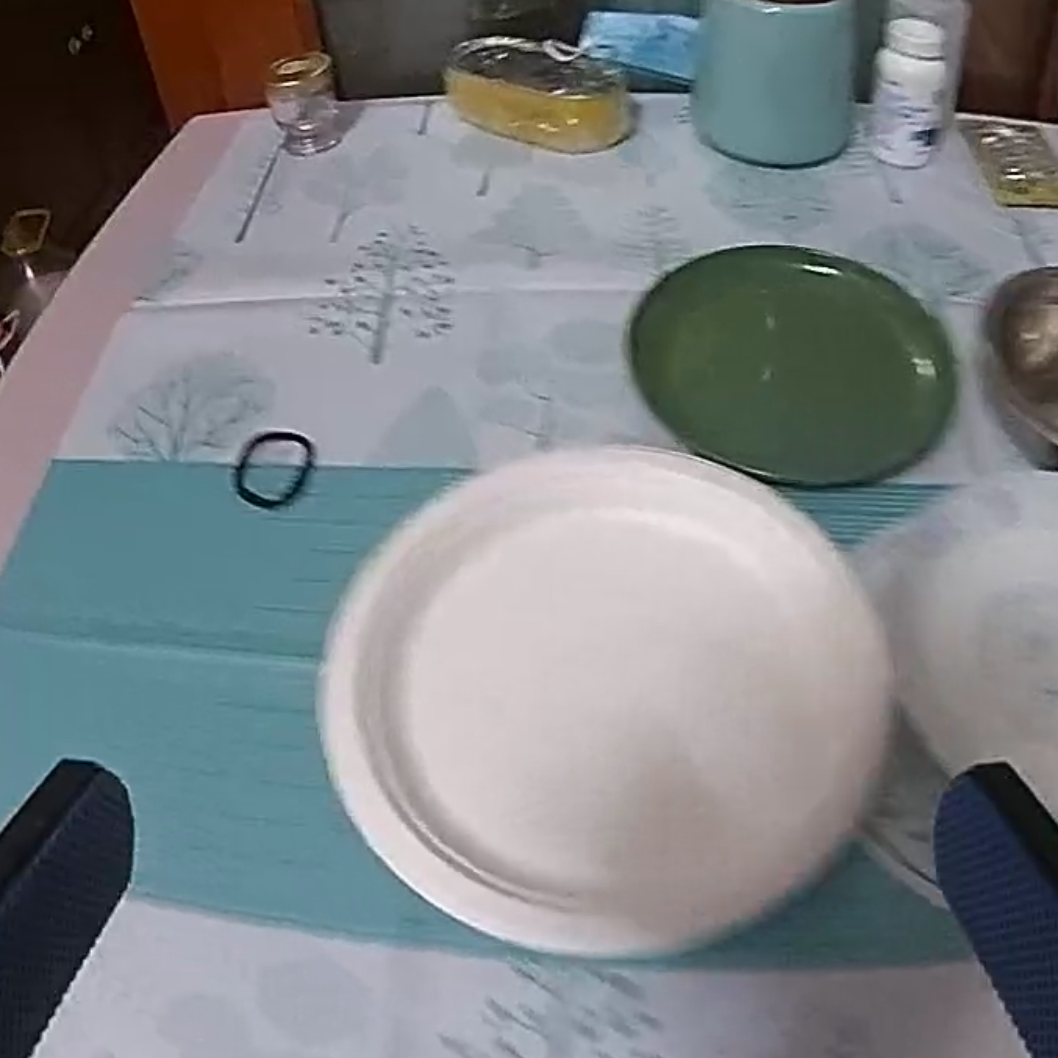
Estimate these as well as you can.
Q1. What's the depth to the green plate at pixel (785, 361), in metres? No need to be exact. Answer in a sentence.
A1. The range from the camera to the green plate at pixel (785, 361) is 0.49 metres.

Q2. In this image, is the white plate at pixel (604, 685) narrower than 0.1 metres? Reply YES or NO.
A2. NO.

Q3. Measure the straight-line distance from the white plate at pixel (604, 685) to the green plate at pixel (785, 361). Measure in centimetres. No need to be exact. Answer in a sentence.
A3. The green plate at pixel (785, 361) lies at a distance from the white plate at pixel (604, 685) of about 21 centimetres.

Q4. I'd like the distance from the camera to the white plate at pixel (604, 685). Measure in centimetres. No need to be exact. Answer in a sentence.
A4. The camera sees the white plate at pixel (604, 685) at a depth of 38 centimetres.

